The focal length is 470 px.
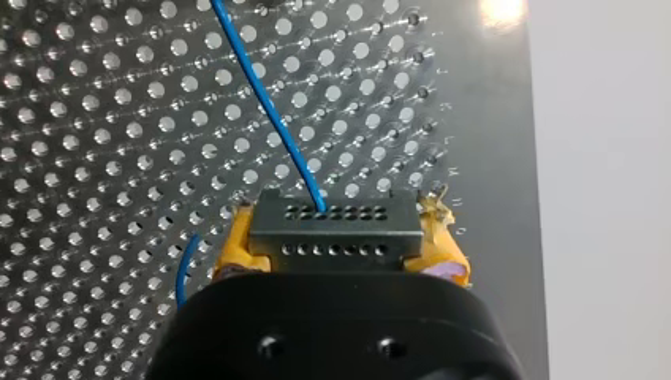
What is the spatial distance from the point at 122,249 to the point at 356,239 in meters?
0.24

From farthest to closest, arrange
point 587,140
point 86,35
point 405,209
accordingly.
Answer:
1. point 587,140
2. point 86,35
3. point 405,209

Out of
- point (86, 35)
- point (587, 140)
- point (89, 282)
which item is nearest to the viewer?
point (86, 35)

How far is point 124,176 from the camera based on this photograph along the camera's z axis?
0.955 ft

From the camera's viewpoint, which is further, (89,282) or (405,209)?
(89,282)

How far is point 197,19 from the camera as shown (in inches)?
10.31

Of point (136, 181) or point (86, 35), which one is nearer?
point (86, 35)

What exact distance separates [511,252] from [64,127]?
0.29 metres

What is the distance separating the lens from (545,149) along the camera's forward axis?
0.29 m

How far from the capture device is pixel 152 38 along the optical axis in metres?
0.27

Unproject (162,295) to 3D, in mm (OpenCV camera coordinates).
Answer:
(-115, 67, 317)

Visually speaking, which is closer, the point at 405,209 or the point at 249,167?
the point at 405,209

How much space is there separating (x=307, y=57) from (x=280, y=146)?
5.4cm

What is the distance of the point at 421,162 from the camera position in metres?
0.29

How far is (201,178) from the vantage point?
0.29 meters

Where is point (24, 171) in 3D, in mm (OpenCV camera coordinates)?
(-189, -14, 291)

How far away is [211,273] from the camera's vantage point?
0.31m

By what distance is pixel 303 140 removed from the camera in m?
0.28

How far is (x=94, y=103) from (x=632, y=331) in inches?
15.25

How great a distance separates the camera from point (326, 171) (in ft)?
0.95

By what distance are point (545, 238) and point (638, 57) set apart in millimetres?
120

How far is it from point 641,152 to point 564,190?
0.05 meters

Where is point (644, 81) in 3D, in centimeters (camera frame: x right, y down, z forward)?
(18.4, -6.7, 28.1)
